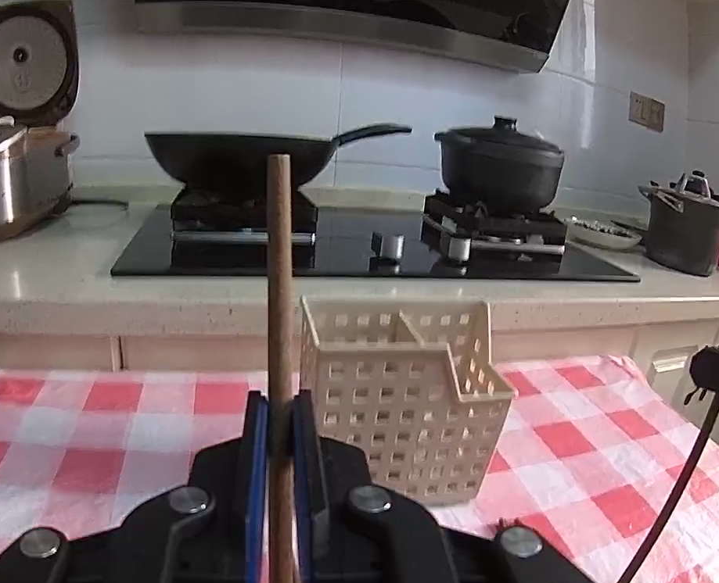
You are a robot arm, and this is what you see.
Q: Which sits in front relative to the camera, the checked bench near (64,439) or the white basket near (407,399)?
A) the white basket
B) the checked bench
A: A
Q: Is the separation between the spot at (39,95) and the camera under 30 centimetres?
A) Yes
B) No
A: B
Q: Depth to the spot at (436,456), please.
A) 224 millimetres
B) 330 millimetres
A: B
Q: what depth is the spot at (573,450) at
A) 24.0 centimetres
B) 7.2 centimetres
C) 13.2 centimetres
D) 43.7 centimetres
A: D
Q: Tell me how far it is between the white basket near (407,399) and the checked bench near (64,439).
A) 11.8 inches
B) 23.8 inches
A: A
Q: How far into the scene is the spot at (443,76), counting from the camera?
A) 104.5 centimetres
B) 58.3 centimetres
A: A
